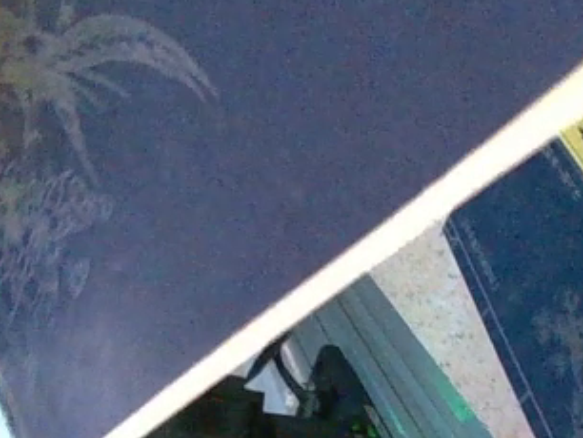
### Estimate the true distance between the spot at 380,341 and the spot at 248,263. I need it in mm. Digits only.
365

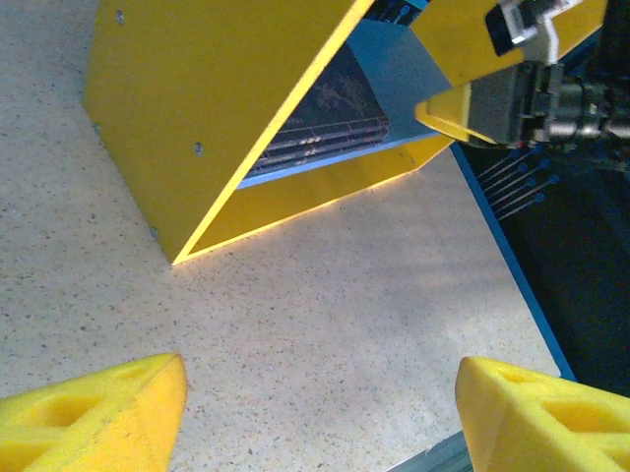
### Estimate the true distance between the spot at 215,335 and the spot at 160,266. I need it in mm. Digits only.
84

